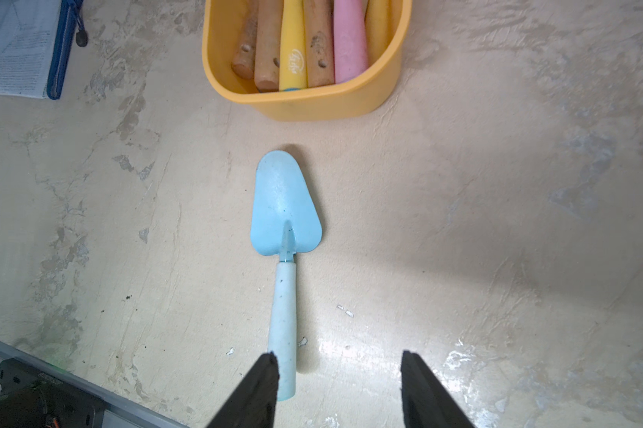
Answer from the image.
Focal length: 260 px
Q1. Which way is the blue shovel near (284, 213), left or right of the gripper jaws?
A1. left

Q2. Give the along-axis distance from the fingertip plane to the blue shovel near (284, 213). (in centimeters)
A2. 16.3 cm

